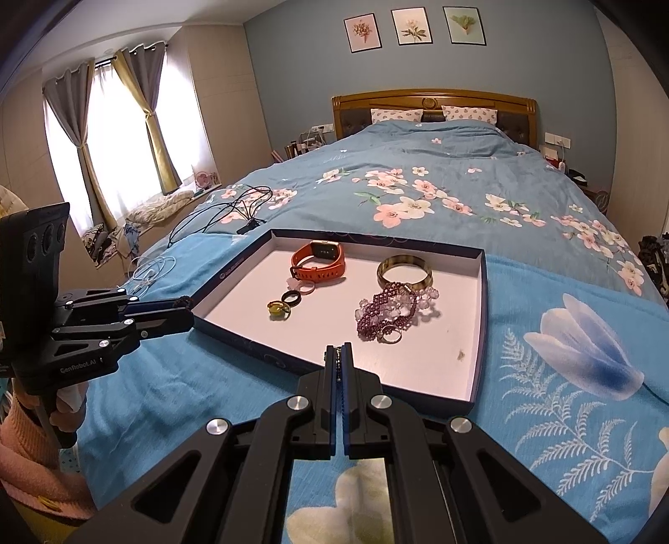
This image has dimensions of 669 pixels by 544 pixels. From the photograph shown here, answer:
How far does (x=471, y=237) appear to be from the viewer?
1.449 feet

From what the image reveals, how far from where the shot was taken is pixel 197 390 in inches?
8.03

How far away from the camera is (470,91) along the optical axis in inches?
52.89

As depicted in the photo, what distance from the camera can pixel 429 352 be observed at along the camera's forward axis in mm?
201

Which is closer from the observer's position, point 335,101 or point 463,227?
point 463,227

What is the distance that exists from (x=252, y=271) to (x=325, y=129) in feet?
8.032

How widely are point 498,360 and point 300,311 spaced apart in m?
0.199

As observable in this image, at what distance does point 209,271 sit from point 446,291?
335 mm

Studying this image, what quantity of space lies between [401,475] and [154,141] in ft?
9.211

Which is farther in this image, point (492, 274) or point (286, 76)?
point (286, 76)

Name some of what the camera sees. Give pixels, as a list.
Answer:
- thin chain (338, 362)

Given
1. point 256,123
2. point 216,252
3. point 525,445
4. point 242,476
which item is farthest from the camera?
point 256,123

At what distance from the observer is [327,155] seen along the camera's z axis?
4.247ft

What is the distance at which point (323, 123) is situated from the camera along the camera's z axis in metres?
2.198

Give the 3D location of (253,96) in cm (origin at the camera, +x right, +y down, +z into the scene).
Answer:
(-92.4, -216.9, 217.4)

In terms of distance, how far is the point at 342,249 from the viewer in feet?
1.024

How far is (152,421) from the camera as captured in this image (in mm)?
176

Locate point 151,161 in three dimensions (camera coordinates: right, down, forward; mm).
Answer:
(-1808, -1255, 1803)
